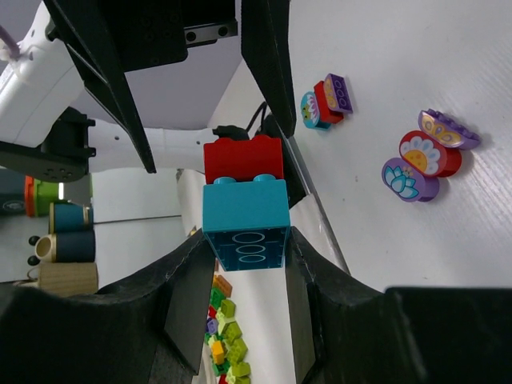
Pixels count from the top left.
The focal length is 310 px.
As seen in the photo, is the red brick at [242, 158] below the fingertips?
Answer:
no
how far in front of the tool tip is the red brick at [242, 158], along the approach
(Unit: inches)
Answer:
0.3
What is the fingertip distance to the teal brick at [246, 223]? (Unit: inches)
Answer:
1.5
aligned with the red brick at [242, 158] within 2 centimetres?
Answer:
no
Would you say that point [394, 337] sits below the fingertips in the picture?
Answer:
yes
